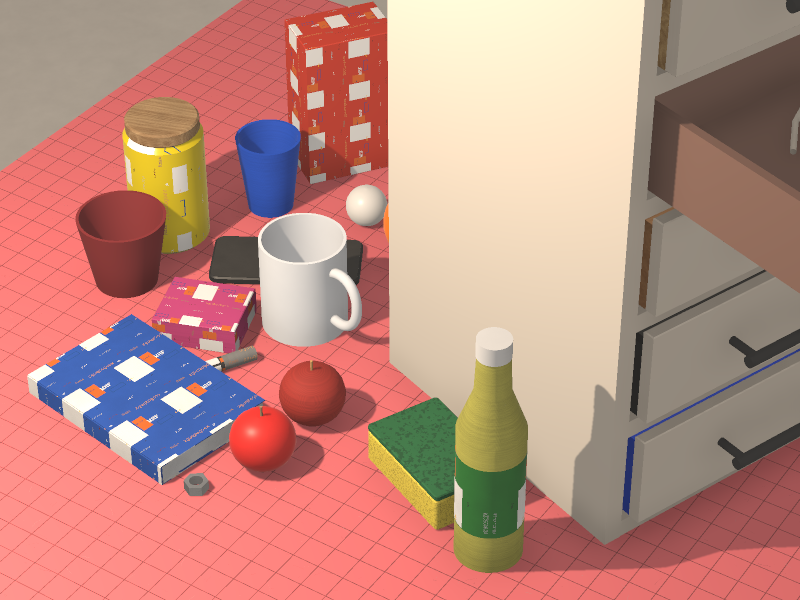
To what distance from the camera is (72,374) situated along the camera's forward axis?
6.824 feet

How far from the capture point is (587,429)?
1.880 metres

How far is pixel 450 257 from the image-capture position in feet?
6.432

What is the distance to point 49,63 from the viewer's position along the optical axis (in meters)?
4.134

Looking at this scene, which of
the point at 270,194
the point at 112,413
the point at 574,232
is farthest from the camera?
the point at 270,194

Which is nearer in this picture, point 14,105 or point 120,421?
point 120,421

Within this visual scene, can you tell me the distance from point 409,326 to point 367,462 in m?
0.139

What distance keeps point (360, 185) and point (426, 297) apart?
1.206ft

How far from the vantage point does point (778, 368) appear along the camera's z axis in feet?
6.379

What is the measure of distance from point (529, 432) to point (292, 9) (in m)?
0.870

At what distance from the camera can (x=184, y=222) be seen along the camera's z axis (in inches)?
88.25

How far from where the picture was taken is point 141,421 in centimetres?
202.6

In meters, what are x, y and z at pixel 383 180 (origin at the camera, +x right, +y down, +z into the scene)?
(-0.018, -0.127, 2.371)

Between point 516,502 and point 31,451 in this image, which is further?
point 31,451

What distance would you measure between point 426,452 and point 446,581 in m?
0.127

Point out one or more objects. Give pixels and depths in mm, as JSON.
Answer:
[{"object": "mug", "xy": [306, 280], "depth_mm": 2098}]

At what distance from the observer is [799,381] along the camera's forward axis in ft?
6.454

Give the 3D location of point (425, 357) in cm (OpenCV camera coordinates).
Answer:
(2.4, 5.3, 206.5)
